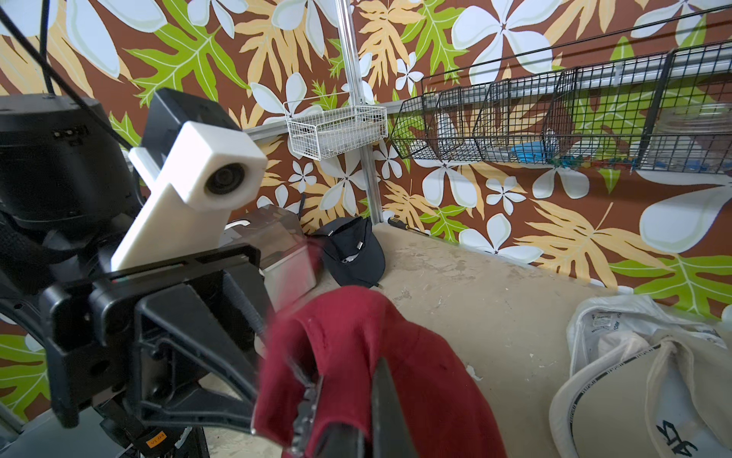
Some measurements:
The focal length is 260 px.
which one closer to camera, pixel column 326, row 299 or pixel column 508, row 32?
Pixel column 326, row 299
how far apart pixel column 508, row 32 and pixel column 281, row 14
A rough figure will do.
57 centimetres
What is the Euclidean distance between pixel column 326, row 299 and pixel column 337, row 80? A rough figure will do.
87 centimetres
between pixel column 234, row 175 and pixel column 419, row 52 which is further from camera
Pixel column 419, row 52
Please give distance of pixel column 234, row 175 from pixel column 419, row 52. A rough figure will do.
71 centimetres
